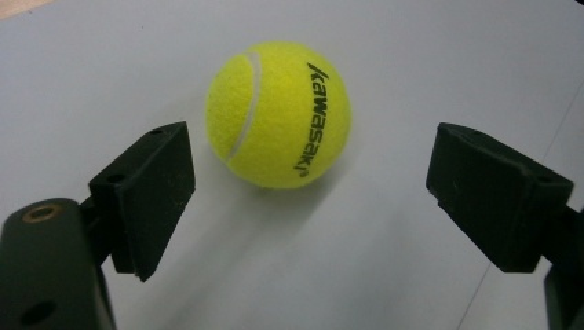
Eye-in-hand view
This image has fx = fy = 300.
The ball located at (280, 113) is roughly 6.0cm across.
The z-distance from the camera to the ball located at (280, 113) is 10.8cm.
